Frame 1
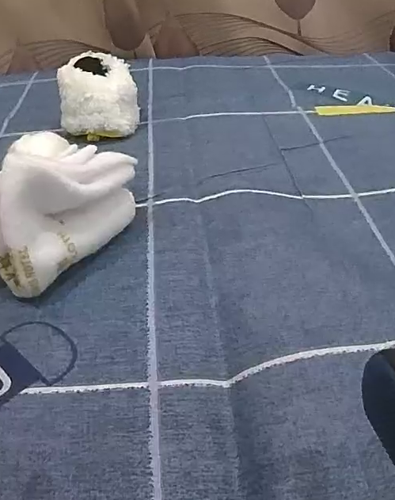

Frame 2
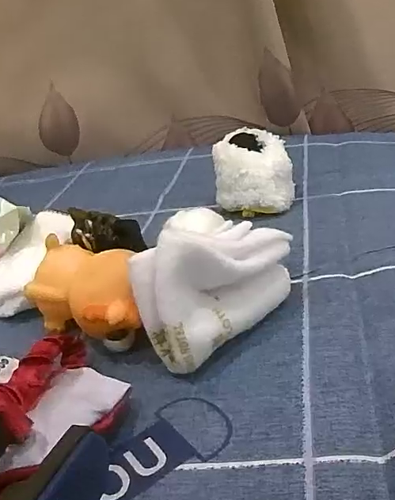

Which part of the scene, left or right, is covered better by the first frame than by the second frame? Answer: Right
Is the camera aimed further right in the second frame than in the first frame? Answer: No
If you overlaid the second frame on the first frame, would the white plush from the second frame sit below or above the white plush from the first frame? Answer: Below
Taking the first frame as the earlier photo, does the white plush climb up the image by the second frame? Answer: No
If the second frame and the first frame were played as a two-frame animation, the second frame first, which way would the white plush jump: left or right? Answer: Left
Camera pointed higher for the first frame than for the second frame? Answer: No
